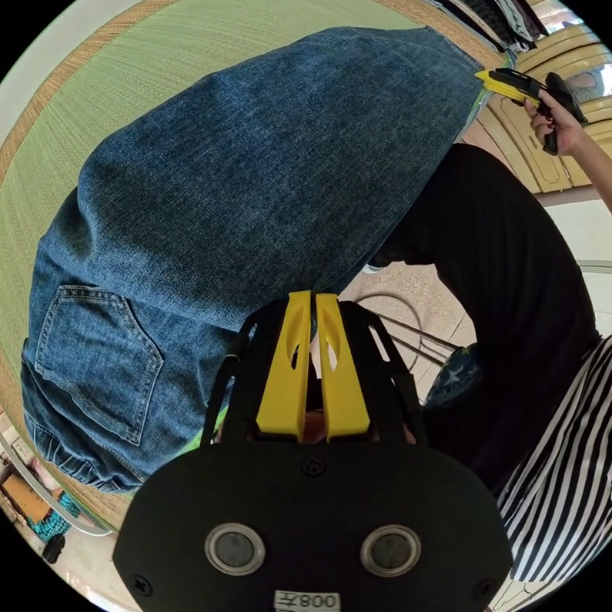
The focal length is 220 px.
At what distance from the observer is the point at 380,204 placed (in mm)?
192

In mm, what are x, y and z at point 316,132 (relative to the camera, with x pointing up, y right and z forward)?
(165, 9, 168)

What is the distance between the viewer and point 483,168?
18.8cm

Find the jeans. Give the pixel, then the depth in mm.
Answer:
(249, 181), 160 mm

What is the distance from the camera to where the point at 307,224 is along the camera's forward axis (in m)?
0.179

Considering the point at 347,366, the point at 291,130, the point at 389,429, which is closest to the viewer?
the point at 389,429

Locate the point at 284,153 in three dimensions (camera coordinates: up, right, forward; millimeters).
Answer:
(135, -20, 164)

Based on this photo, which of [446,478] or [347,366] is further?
[347,366]

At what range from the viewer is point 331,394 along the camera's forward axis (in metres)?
0.072

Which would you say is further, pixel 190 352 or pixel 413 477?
pixel 190 352

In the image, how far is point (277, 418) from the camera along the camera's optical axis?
2.57 inches

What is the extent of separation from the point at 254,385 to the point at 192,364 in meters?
0.147

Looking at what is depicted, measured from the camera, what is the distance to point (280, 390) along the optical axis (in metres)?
0.074

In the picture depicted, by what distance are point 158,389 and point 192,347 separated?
0.215 feet

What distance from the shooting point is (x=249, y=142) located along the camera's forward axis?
0.502 feet

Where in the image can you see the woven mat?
(134,58)

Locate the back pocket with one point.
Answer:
(99, 358)

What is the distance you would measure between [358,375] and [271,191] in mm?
160

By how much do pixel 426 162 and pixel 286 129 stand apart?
160mm

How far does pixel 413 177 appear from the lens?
19.4 cm
